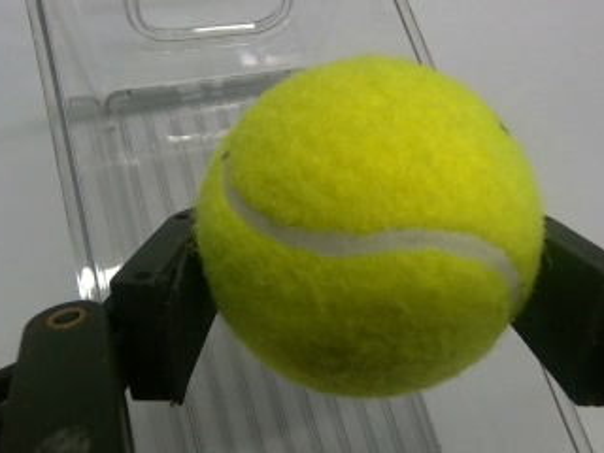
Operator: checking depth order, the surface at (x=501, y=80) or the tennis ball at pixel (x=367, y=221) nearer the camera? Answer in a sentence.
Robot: It looks like the tennis ball at pixel (x=367, y=221) is nearer.
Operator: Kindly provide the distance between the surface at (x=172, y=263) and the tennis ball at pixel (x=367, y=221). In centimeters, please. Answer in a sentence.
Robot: The distance is about 4.5cm.
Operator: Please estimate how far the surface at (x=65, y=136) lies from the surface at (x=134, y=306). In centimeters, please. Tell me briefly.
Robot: Around 12.0cm.
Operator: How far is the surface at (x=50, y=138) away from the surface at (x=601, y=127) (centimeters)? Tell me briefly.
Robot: approx 28.2cm
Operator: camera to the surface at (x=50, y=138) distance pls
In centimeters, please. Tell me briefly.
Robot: Somewhere near 17.0cm.
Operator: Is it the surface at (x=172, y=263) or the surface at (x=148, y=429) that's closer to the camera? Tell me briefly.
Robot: the surface at (x=172, y=263)
